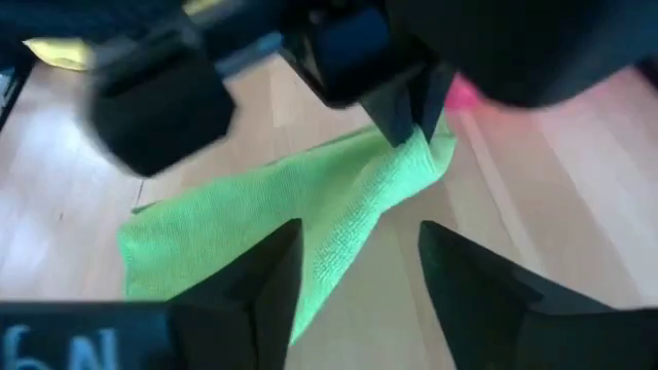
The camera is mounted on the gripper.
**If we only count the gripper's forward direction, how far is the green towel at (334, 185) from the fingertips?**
around 17.8 cm

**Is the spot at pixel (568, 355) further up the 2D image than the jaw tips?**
no

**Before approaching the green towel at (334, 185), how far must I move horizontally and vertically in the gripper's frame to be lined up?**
left 0.4 cm, down 4.9 cm

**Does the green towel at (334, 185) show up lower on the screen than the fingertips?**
no

